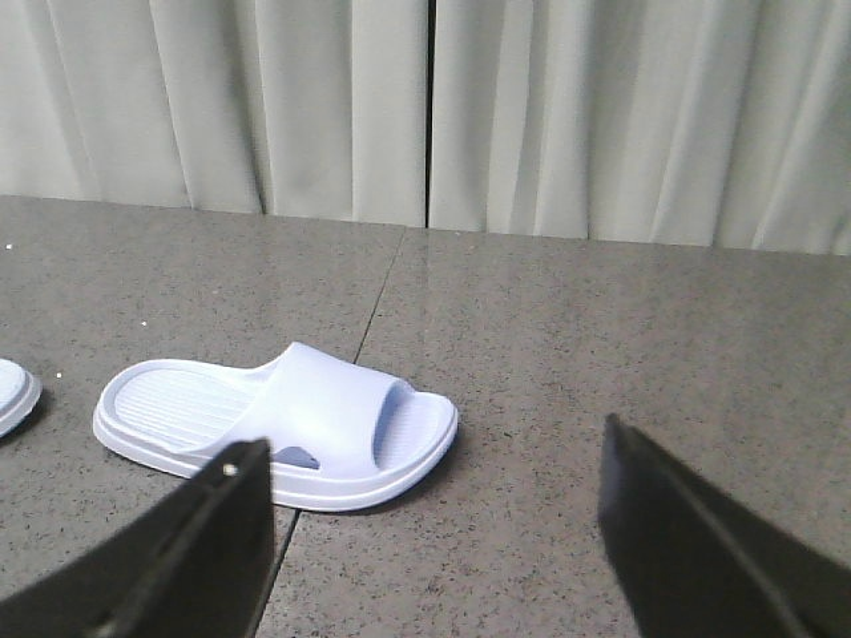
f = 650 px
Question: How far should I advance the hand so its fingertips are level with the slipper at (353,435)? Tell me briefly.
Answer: 25.0 cm more.

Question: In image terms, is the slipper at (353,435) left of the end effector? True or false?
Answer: true

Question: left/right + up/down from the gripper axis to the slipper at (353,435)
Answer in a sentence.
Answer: The gripper should go 4.7 cm to the left and 14.5 cm down.

